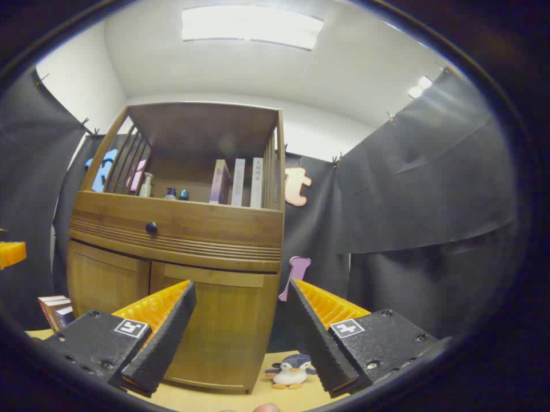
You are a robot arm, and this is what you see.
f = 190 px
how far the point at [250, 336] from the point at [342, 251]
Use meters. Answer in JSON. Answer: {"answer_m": 0.827}
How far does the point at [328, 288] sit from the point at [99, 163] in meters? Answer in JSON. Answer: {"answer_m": 1.283}
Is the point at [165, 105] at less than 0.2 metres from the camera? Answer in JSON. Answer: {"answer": false}
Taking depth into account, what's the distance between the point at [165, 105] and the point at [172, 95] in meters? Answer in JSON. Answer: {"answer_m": 2.184}
